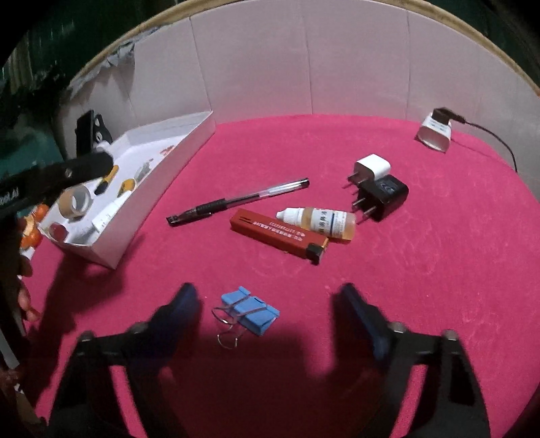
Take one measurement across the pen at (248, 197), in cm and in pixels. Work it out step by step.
Actual size ≈ 14.6 cm
Edge pixels: (167, 222), (309, 179)
Size in pixels = sqrt((309 - 167)^2 + (222 - 179)^2) = 148 px
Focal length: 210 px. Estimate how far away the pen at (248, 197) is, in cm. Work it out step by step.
Depth = focal length * actual size / size in pixels = 210 * 14.6 / 148 = 20.7 cm
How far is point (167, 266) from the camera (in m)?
0.16
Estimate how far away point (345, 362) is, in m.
0.10
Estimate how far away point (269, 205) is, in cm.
19.2
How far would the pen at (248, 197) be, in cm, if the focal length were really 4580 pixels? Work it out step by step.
Depth = focal length * actual size / size in pixels = 4580 * 14.6 / 148 = 451.8 cm
